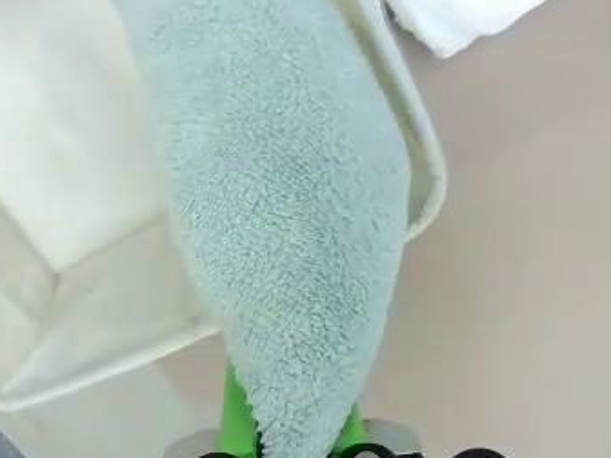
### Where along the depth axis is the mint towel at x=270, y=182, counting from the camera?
~14 cm

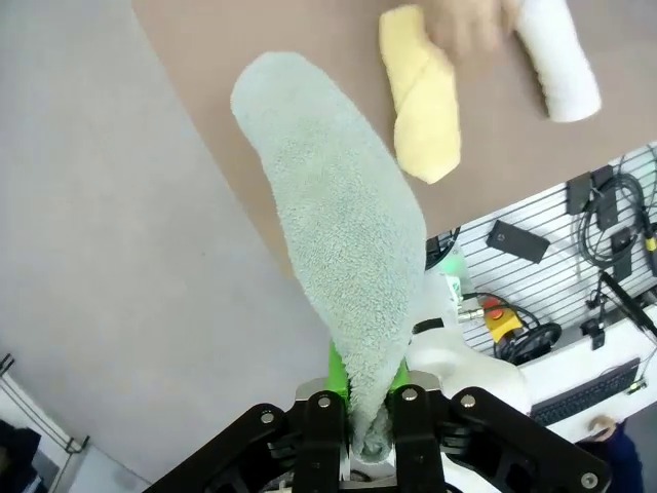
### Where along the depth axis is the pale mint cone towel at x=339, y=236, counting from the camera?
~14 cm

